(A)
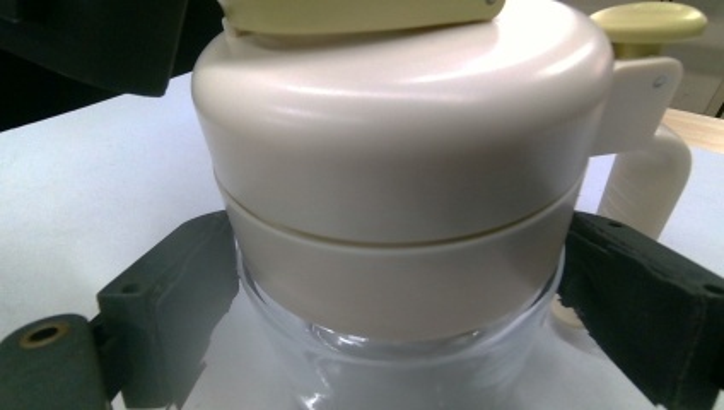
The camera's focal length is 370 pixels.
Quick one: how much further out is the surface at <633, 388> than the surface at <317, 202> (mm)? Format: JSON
{"answer_mm": 79}
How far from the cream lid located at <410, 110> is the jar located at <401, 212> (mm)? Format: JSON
{"answer_mm": 12}
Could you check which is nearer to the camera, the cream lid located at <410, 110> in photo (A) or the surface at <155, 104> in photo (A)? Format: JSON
{"answer": "cream lid located at <410, 110> in photo (A)"}
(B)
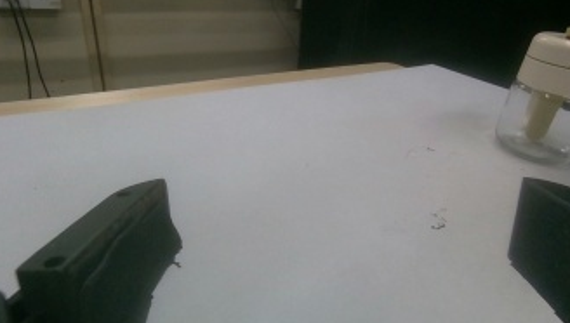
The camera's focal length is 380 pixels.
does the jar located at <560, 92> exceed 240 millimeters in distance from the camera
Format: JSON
{"answer": true}
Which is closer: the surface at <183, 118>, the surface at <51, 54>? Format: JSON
{"answer": "surface at <183, 118>"}
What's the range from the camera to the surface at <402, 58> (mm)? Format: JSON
{"answer_mm": 1101}
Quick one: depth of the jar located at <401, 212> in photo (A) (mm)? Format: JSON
{"answer_mm": 43}
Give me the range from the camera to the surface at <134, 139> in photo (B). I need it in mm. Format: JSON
{"answer_mm": 333}
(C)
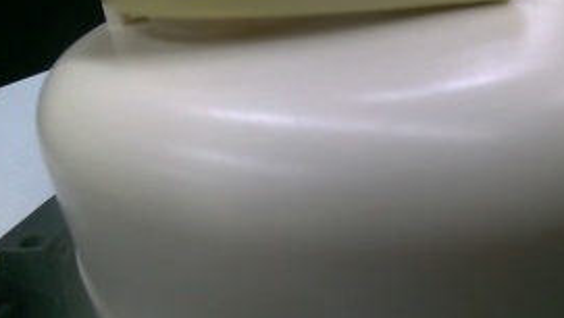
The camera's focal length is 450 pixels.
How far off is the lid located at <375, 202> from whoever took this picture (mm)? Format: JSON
{"answer_mm": 45}
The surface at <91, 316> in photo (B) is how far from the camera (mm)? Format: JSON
{"answer_mm": 63}
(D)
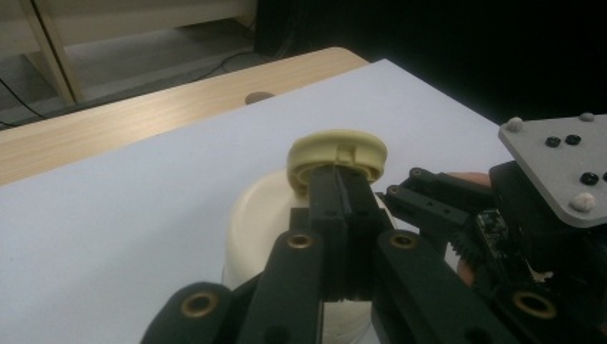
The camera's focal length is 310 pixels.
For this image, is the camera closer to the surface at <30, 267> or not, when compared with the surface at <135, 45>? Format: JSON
{"answer": true}
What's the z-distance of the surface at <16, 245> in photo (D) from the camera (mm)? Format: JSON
{"answer_mm": 217}
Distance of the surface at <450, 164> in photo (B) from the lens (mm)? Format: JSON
{"answer_mm": 345}
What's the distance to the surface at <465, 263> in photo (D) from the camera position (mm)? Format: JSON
{"answer_mm": 174}
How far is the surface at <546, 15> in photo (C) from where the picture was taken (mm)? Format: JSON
{"answer_mm": 61}
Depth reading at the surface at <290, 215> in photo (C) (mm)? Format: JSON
{"answer_mm": 47}
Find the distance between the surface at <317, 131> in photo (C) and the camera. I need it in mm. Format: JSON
{"answer_mm": 48}
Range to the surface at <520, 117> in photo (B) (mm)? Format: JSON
{"answer_mm": 362}
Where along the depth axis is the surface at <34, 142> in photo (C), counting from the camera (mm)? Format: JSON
{"answer_mm": 297}
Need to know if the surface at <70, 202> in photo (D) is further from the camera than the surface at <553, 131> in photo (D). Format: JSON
{"answer": true}
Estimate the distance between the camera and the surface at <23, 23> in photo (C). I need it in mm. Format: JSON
{"answer_mm": 691}
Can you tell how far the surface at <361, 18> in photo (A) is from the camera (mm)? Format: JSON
{"answer_mm": 56}
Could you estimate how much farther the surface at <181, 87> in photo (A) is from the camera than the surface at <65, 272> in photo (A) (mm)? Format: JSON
{"answer_mm": 193}
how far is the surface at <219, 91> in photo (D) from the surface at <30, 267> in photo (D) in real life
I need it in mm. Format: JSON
{"answer_mm": 282}
